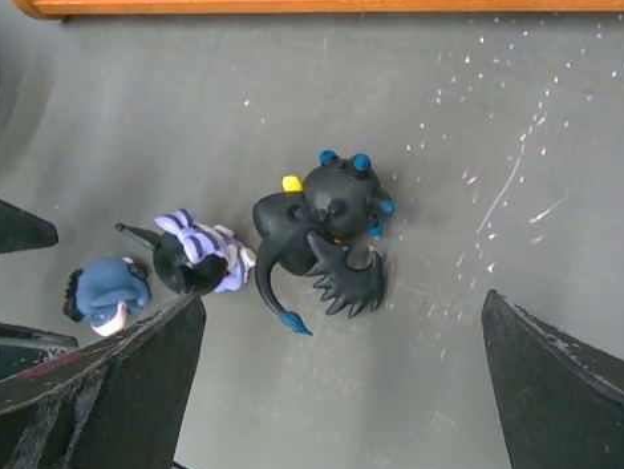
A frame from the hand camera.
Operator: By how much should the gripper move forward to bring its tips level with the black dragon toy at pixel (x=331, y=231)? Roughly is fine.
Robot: 0.07 m
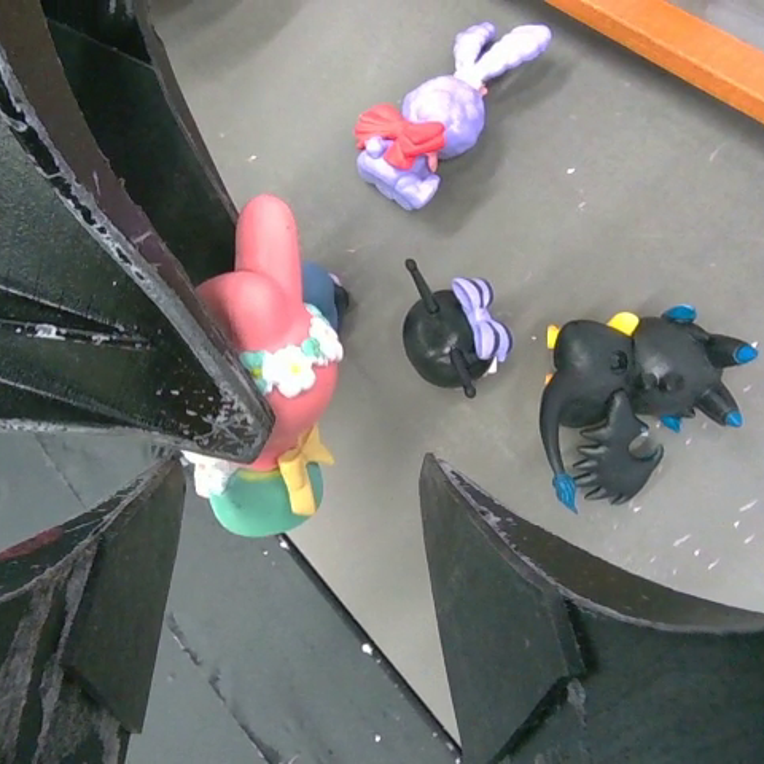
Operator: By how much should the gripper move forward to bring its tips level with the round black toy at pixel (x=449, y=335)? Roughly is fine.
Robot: 0.07 m
